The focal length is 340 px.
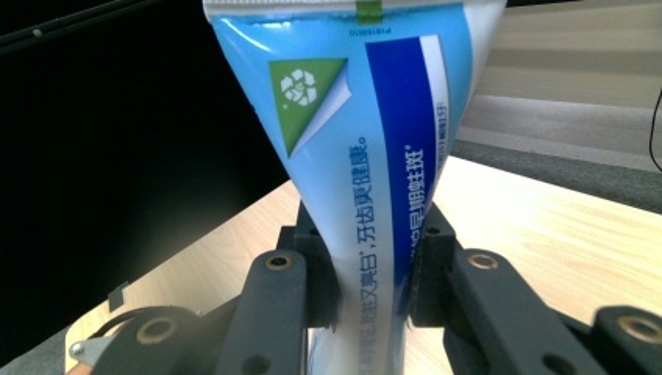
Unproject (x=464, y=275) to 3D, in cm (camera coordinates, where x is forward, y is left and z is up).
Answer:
(6.9, -2.7, -1.8)

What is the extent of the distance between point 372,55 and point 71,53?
4.150 feet

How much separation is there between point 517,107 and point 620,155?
0.489m

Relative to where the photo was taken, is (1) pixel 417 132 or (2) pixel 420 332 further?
(2) pixel 420 332

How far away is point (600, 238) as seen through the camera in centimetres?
35.6

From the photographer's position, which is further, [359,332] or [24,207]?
[24,207]

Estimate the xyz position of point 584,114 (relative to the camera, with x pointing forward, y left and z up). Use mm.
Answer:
(1435, -1084, 308)

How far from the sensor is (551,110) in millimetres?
1562

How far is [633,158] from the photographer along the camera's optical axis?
130.7 cm

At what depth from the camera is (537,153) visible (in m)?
1.596

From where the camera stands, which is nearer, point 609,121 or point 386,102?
point 386,102

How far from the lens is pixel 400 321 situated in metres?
0.085

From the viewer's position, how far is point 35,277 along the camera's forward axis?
115.8cm

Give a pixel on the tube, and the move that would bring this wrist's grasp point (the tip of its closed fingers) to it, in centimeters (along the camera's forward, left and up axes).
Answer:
(367,157), offset (-5.0, 0.2, 1.2)

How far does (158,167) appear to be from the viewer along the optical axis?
1.240 m

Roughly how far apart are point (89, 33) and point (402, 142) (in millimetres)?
1273

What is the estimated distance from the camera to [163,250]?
4.499 feet

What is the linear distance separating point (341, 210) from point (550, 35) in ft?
5.042
